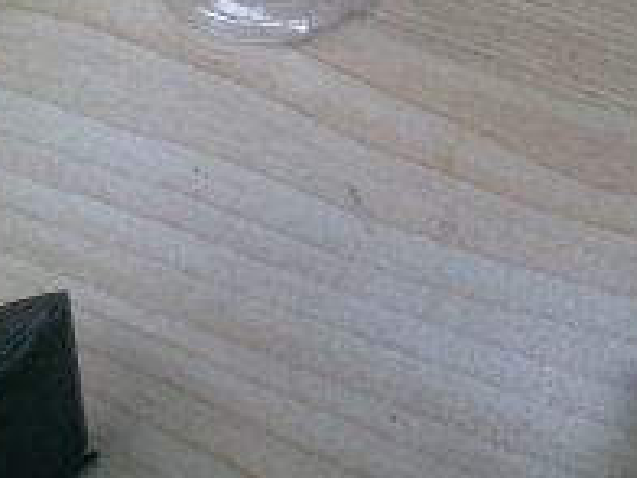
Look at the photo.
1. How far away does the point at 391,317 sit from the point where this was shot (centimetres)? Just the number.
10.9
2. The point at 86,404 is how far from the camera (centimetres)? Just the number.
10.2
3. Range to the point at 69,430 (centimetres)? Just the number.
8.2
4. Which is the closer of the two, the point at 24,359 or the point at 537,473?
point at 24,359
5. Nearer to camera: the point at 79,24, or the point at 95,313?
point at 95,313
